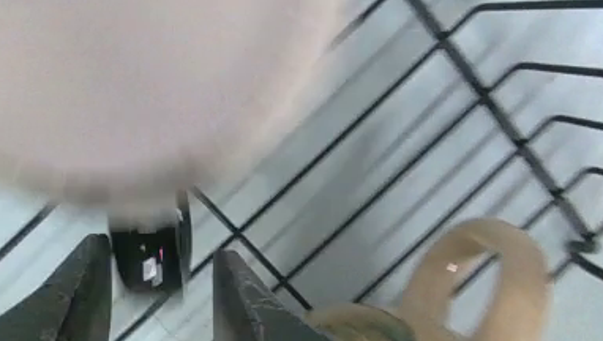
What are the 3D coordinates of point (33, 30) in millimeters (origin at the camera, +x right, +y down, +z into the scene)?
(-49, -26, 120)

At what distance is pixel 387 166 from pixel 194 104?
15.9 centimetres

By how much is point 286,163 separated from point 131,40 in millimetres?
143

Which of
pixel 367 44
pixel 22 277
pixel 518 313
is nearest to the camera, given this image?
pixel 518 313

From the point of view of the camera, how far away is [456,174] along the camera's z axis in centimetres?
28.9

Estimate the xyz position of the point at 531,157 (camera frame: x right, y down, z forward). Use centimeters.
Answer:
(9.0, -0.5, 29.5)

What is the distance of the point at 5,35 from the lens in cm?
11.8

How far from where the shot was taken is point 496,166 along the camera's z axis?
0.964 ft

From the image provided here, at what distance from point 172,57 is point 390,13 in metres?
0.15

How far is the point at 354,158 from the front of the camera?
27.2cm

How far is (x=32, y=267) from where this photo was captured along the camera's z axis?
23.7 centimetres

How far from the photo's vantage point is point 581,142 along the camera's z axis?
1.002ft

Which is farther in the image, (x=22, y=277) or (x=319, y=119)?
(x=319, y=119)

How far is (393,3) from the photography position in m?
0.26

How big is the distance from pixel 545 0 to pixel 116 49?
210 millimetres

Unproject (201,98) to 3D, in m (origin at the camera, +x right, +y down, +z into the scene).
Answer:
(-0.019, -0.014, 0.128)

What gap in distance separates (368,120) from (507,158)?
0.06m

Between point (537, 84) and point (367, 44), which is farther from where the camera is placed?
point (537, 84)

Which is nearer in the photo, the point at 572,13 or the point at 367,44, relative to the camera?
the point at 367,44

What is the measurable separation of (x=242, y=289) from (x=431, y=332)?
4.41 inches

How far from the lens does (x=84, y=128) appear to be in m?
0.12

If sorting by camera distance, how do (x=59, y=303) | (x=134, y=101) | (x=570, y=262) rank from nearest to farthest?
1. (x=59, y=303)
2. (x=134, y=101)
3. (x=570, y=262)

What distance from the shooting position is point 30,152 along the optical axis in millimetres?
121
